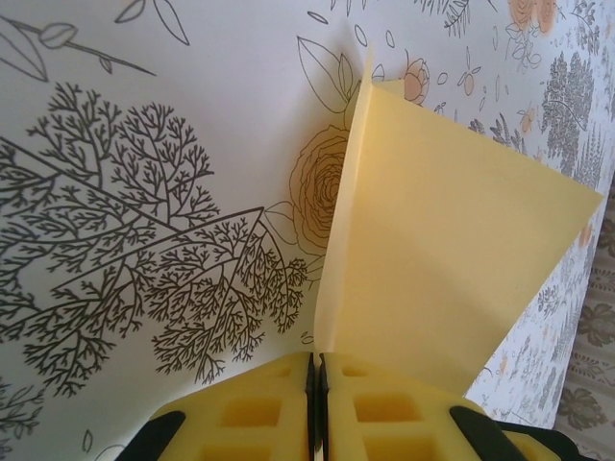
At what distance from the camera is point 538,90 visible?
9.48 inches

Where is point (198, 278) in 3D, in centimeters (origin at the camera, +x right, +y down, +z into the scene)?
(-2.7, 1.1, 9.0)

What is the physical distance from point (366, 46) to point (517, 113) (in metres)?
0.148

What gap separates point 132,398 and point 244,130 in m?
0.068

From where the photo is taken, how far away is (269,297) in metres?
0.108

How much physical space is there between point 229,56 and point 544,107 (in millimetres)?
252

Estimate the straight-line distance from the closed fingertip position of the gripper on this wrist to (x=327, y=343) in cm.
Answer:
3.2

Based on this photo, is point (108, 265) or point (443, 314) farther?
point (443, 314)

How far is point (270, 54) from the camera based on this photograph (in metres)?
0.093

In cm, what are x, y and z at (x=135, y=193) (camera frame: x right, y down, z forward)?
(-3.6, -0.8, 7.7)

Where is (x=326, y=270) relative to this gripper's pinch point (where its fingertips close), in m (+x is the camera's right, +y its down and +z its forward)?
(0.003, -0.022, 0.028)

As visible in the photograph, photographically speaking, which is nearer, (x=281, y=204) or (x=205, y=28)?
(x=205, y=28)

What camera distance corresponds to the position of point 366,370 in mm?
78

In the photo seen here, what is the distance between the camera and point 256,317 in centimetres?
10.6

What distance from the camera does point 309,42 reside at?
101 mm

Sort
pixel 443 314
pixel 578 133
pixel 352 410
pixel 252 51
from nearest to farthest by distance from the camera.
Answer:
pixel 352 410 < pixel 252 51 < pixel 443 314 < pixel 578 133

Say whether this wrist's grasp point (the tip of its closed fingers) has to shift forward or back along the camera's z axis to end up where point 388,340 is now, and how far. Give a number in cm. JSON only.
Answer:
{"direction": "forward", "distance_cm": 3.2}

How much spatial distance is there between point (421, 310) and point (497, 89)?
0.136m

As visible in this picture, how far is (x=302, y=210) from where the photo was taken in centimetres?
11.1

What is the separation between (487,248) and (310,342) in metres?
0.067

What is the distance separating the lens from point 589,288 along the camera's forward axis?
0.575 metres

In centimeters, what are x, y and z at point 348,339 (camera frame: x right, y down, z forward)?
(1.2, 3.6, 12.4)

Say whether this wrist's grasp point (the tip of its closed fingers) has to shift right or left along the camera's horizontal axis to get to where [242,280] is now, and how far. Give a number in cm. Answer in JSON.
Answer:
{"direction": "left", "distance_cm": 2.0}

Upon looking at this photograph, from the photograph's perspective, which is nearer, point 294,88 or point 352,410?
point 352,410

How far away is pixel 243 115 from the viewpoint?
0.298 feet

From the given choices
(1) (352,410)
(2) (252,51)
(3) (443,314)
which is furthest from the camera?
(3) (443,314)
